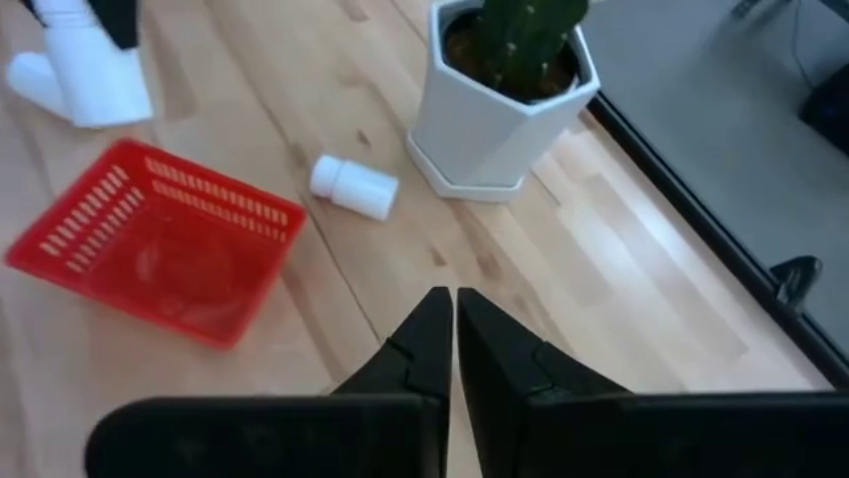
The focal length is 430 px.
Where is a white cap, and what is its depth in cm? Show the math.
Pixel: (358, 186)
Endpoints: (313, 170), (393, 201)
Size in pixels = √((393 - 313)² + (201 - 170)²) = 86 px
Real size ≈ 7.3 cm
Distance = focal length × real size / size in pixels = 430 × 7.3 / 86 = 36.5 cm
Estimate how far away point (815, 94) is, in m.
2.18
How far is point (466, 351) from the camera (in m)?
0.09
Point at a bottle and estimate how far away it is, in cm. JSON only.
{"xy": [81, 80], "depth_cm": 22.6}
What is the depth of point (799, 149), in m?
2.06
